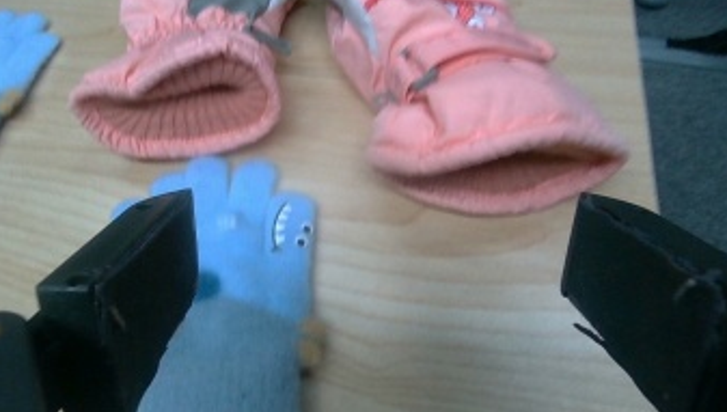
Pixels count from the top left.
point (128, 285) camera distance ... 67 mm.
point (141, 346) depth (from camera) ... 71 mm.
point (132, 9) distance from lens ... 242 mm.
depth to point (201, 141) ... 220 mm.
